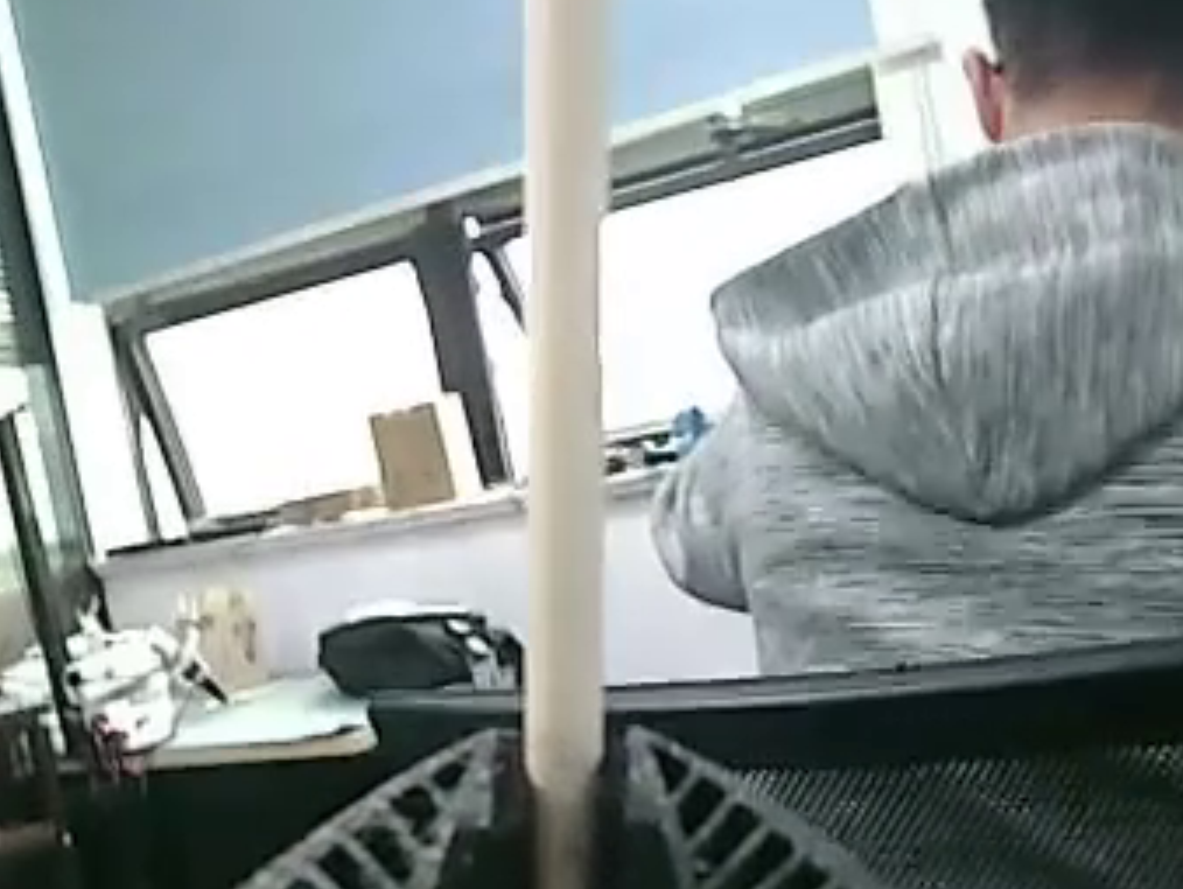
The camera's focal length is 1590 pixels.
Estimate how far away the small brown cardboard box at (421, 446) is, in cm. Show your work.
Real size ≈ 16.5 cm
Edges: (413, 406), (434, 502)
Size in pixels = √((434 − 413)² + (502 − 406)²) = 98 px
Distance = focal length × real size / size in pixels = 1590 × 16.5 / 98 = 267.7 cm
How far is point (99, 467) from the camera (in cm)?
310.9
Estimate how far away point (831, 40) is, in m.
2.271
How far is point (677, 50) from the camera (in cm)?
239.3
